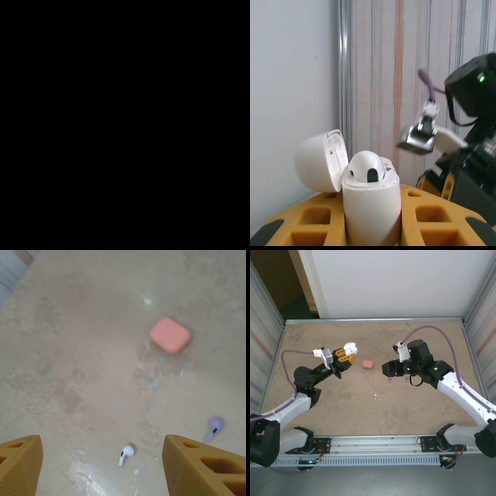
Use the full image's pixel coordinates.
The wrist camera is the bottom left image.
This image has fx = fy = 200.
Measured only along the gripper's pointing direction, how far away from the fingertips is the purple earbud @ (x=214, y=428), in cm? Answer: 12.9 cm
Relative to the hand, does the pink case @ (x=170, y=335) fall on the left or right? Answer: right
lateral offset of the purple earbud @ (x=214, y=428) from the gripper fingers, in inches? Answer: right 5.5 in
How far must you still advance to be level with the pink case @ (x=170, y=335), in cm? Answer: 24.0 cm
